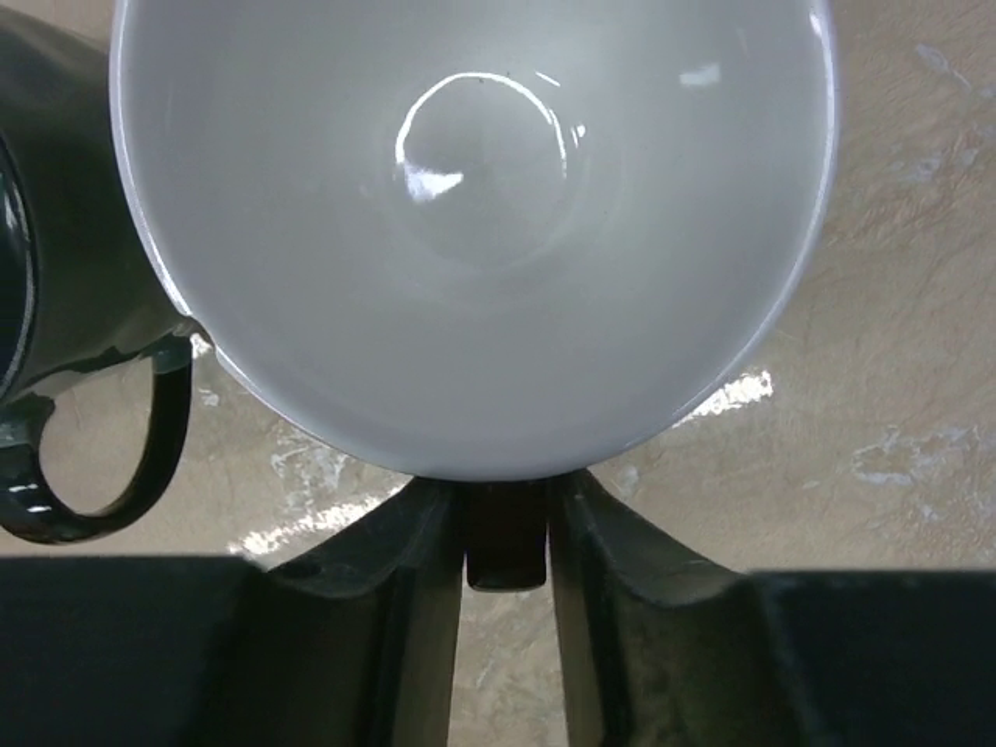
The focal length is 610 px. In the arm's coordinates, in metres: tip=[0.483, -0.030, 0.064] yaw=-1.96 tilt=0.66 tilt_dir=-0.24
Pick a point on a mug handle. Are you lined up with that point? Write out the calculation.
Mug handle: at (36, 517)
Spot straight below the gripper: (504, 456)
Gap right in the image ≈ -0.098 m
Gap up in the image ≈ -0.007 m
Image right, in the arm's axes = (cos(yaw), sin(yaw)) = (cos(-1.96), sin(-1.96)) = (-0.379, -0.925)
Image up, in the arm's axes = (-sin(yaw), cos(yaw)) = (0.925, -0.379)
Move = gap right × image right + gap up × image up = -0.098 × (-0.379, -0.925) + (-0.007) × (0.925, -0.379) = (0.031, 0.093) m
New position = tip + move = (0.483, -0.030) + (0.031, 0.093) = (0.514, 0.063) m
Length of the move = √(0.031² + 0.093²) = 0.098 m
Lined up (within 0.02 m)? 0.098 ≥ 0.02, so no
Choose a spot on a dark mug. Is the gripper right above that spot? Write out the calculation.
Dark mug: at (84, 304)
Spot straight below the gripper: (504, 456)
Gap right in the image ≈ -0.076 m
Gap up in the image ≈ 0.039 m
Image right, in the arm's axes = (cos(yaw), sin(yaw)) = (cos(-1.96), sin(-1.96)) = (-0.379, -0.925)
Image up, in the arm's axes = (-sin(yaw), cos(yaw)) = (0.925, -0.379)
Move = gap right × image right + gap up × image up = -0.076 × (-0.379, -0.925) + 0.039 × (0.925, -0.379) = (0.065, 0.056) m
New position = tip + move = (0.483, -0.030) + (0.065, 0.056) = (0.548, 0.026) m
Length of the move = √(0.065² + 0.056²) = 0.086 m
Lined up (within 0.02 m)? 0.086 ≥ 0.02, so no
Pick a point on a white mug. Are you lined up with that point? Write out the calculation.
White mug: at (483, 237)
Spot straight below the gripper: (504, 456)
Gap right in the image ≈ -0.004 m
Gap up in the image ≈ 0.051 m
Image right, in the arm's axes = (cos(yaw), sin(yaw)) = (cos(-1.96), sin(-1.96)) = (-0.379, -0.925)
Image up, in the arm's axes = (-sin(yaw), cos(yaw)) = (0.925, -0.379)
Move = gap right × image right + gap up × image up = -0.004 × (-0.379, -0.925) + 0.051 × (0.925, -0.379) = (0.049, -0.016) m
New position = tip + move = (0.483, -0.030) + (0.049, -0.016) = (0.532, -0.046) m
Length of the move = √(0.049² + (-0.016)²) = 0.052 m
Lined up (within 0.02 m)? 0.052 ≥ 0.02, so no
